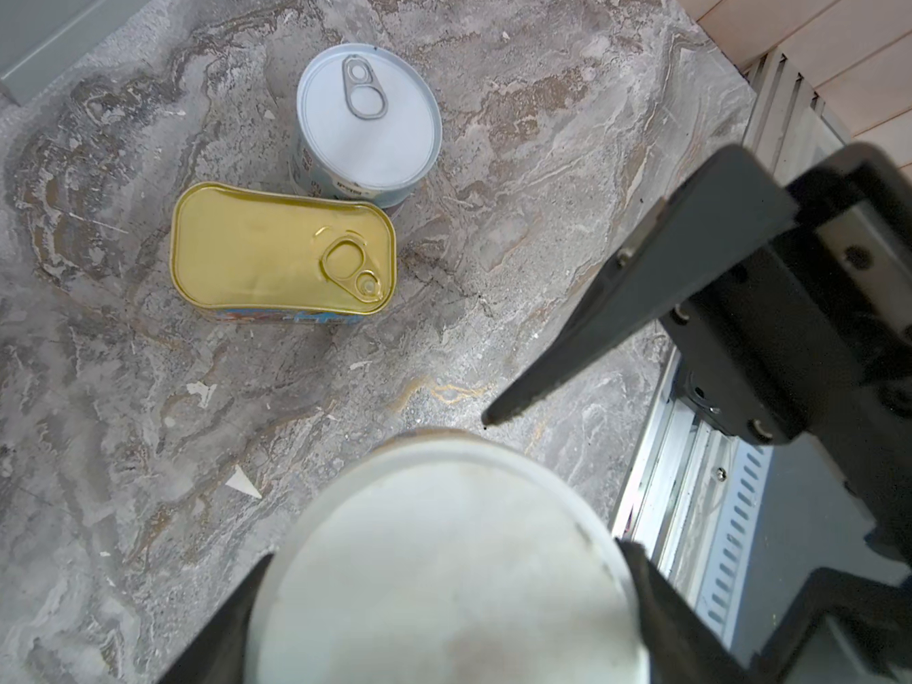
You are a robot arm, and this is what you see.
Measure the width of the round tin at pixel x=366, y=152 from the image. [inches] 2.9in
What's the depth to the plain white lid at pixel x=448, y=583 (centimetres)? 7.5cm
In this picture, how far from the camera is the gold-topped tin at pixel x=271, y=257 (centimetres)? 21.5cm
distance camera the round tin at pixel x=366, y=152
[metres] 0.230m
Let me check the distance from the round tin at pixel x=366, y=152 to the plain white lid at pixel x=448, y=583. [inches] 7.8in
